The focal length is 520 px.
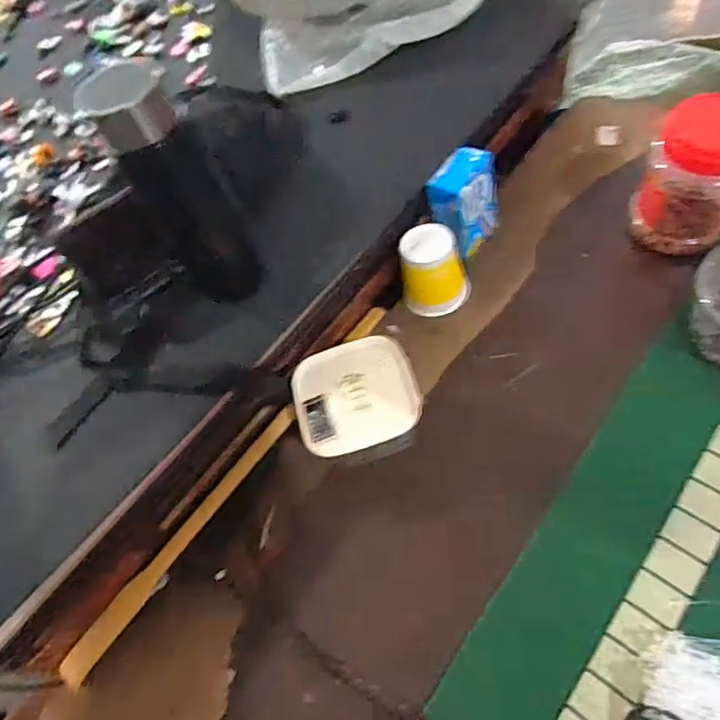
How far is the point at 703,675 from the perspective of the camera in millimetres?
375

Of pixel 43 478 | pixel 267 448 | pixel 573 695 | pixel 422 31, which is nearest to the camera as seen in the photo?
pixel 573 695

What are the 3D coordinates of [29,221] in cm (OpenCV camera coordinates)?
(-39.1, -16.3, 62.0)

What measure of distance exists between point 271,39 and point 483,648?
0.726 meters

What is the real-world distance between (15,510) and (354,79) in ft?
1.953

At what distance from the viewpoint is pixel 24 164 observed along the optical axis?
678 millimetres

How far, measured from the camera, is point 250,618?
0.483 meters

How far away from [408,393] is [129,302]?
28.0 cm

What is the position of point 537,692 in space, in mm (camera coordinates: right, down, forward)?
(139, 260, 410)

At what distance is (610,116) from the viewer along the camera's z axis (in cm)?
67.6

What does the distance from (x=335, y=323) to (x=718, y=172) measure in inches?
15.33

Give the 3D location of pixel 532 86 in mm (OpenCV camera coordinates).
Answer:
(214, -341, 653)

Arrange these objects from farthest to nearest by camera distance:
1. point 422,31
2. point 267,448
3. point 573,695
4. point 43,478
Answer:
point 422,31 → point 267,448 → point 43,478 → point 573,695

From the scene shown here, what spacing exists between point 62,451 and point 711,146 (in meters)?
0.653

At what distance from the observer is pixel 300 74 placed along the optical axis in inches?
26.03

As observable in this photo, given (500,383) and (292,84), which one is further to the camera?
(292,84)

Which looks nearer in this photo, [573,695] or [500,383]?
[573,695]

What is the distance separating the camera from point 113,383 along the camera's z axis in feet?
1.614

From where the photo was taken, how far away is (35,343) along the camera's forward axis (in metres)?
0.529

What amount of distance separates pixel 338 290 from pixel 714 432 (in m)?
0.373

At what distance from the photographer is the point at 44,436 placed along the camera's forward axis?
477mm

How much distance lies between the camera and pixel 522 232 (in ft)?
2.089

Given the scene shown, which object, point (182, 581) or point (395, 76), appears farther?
point (395, 76)
